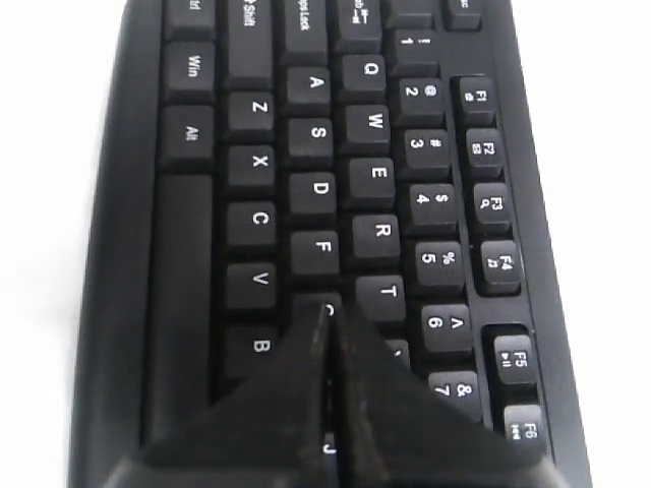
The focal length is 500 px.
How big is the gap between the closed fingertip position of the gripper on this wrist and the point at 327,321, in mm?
22

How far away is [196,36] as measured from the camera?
171 millimetres

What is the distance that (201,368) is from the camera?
0.140 metres

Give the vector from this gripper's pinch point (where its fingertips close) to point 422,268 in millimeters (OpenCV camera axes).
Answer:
(28, -20, 31)

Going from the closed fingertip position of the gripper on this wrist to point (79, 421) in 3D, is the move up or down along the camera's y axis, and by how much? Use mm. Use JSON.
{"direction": "down", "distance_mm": 21}

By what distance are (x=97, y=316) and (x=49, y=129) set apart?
0.071m

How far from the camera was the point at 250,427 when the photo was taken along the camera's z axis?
6.3 centimetres

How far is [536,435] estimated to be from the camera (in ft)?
0.462

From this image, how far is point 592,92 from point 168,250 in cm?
17.3

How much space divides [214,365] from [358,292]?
0.046 m

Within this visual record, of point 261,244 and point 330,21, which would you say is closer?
point 261,244

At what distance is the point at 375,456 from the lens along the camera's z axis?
5.5 cm

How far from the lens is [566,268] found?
7.13 inches

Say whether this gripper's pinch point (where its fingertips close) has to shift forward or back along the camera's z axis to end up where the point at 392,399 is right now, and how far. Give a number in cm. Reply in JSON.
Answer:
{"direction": "back", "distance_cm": 4.6}

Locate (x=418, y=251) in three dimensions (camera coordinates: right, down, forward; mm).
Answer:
(28, 9, 153)

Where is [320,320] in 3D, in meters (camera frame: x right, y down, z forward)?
(-0.001, 0.020, 0.103)

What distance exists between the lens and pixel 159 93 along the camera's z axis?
167 millimetres

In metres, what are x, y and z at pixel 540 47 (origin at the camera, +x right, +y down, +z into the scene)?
(0.087, -0.071, 0.205)

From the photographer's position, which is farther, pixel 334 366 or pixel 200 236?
pixel 200 236

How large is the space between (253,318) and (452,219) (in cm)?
6.8

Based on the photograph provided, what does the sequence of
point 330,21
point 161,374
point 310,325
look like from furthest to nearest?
point 330,21 → point 161,374 → point 310,325

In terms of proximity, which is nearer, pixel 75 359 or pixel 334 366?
pixel 334 366

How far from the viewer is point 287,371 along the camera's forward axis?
82mm

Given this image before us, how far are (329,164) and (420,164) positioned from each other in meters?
0.029

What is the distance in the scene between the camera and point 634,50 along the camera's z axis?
0.688 ft

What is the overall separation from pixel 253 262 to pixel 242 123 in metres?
0.046

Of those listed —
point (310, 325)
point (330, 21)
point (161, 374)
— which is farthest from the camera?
point (330, 21)
